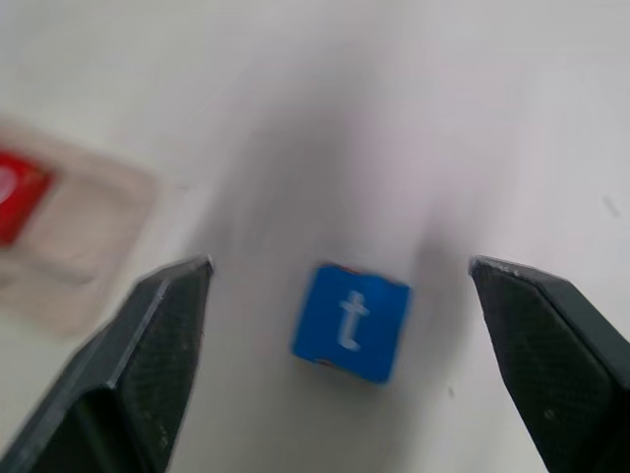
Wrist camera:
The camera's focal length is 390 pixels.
Query: If columns are counted from the image's right edge, is the red block at (25, 177)'s column number minus the blue block at (352, 314)'s positive or negative?
A. positive B. negative
Result: A. positive
Query: Sliding the red block at (25, 177) straight sideways in the image until it meets the blue block at (352, 314), which direction would it travel: right or left?
A. left B. right
Result: B. right
